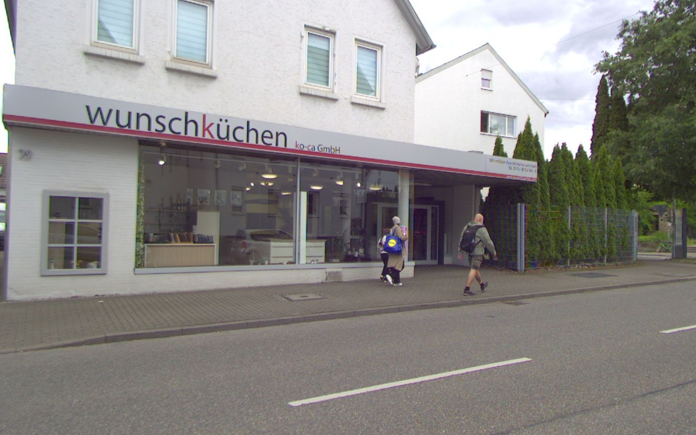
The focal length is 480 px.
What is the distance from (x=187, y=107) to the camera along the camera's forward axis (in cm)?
1007

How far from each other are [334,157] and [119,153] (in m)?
4.85

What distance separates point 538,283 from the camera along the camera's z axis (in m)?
12.3

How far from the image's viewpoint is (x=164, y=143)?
36.5ft

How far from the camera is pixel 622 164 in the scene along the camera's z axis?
2220 centimetres

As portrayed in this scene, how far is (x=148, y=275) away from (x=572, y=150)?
15.5m

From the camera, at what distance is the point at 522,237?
1588 centimetres

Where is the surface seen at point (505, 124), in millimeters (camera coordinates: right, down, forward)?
(10666, -6041, 32943)

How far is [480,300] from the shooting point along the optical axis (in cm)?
1014

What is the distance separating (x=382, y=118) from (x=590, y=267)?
9027mm

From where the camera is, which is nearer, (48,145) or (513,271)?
(48,145)

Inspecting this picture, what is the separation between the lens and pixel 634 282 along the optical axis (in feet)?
44.2

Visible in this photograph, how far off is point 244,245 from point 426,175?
20.3 feet

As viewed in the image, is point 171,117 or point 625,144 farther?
point 625,144

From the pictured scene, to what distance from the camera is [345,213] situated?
622 inches

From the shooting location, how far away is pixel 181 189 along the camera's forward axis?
44.9ft

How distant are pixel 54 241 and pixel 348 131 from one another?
652cm

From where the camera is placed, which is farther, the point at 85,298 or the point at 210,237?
the point at 210,237

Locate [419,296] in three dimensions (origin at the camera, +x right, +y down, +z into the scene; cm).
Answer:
(148, 157, 1001)

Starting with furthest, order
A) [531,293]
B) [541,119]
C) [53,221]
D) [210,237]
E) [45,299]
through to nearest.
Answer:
[541,119], [210,237], [531,293], [53,221], [45,299]

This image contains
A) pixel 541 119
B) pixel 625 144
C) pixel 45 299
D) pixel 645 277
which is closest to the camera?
pixel 45 299

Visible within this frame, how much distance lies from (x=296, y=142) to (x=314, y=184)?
931cm

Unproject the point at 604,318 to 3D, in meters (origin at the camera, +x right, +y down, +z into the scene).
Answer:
(4.19, 1.60, 7.92)
